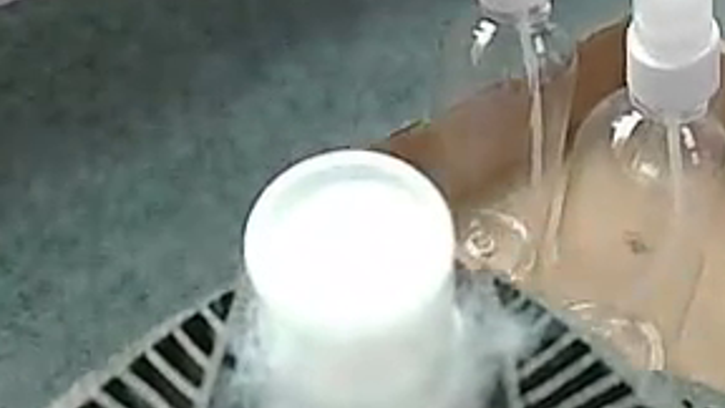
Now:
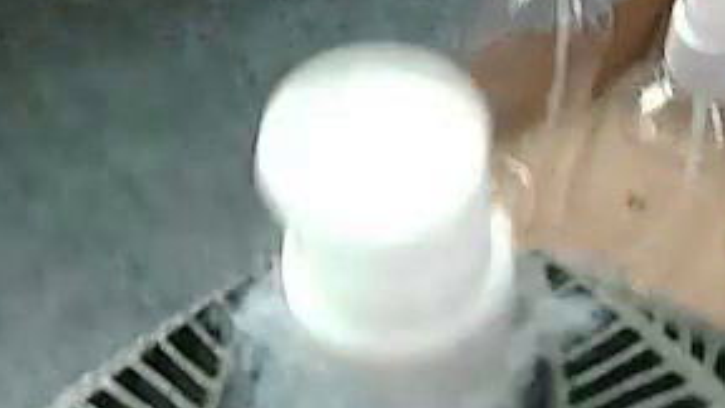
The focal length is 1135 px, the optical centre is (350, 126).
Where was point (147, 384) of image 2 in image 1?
on the gripper
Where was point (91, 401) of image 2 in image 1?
on the gripper
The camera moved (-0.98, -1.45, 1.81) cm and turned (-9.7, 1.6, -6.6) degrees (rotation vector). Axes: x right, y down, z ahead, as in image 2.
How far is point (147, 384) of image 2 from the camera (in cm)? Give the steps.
Same point in image 1: it moves with the camera, so can't triangulate
Depth: about 10.9 cm
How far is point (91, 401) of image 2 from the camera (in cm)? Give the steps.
Same point in image 1: it moves with the camera, so can't triangulate
Depth: about 10.5 cm
